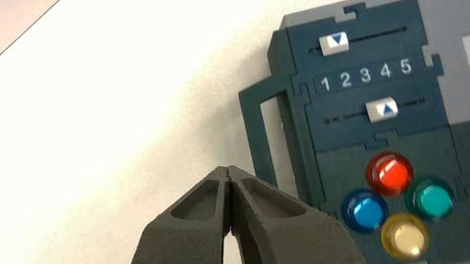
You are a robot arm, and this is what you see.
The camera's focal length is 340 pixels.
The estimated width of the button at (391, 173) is 1.3 inches.
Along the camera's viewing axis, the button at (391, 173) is 9.7 inches out.
